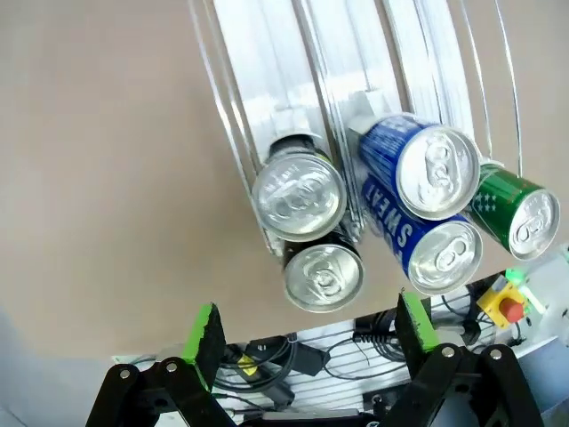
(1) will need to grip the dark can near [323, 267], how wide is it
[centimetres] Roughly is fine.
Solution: Approx. 5 cm.
